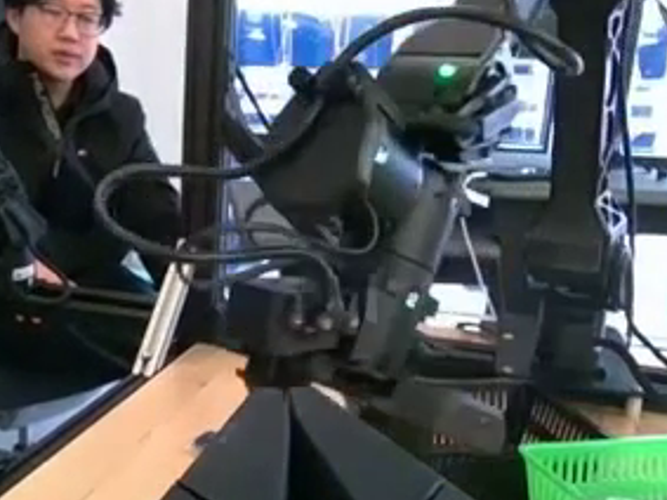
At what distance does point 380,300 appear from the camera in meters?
0.406

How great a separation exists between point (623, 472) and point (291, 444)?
0.471 metres

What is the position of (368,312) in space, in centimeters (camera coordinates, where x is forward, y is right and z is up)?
(40.3, 1.7, -3.3)

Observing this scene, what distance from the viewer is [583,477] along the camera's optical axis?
0.496m

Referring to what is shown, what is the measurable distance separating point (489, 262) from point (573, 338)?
348 millimetres

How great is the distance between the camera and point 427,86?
1.397 feet

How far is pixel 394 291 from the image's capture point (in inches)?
16.15

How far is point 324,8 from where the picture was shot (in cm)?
357.9

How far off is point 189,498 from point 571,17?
0.608 meters

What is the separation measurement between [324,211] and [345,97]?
56 millimetres

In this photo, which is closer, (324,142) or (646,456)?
(324,142)

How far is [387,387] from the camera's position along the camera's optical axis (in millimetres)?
394

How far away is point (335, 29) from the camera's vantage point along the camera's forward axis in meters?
3.593

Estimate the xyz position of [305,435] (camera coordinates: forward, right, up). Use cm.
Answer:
(8.9, -0.3, -2.1)

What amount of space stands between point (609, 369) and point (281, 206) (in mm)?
471

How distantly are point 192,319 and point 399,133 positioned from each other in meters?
0.428

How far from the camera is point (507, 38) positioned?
0.461 m

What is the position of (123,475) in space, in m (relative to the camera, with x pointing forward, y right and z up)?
(0.502, -0.143, -0.154)

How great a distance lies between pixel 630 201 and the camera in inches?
27.89
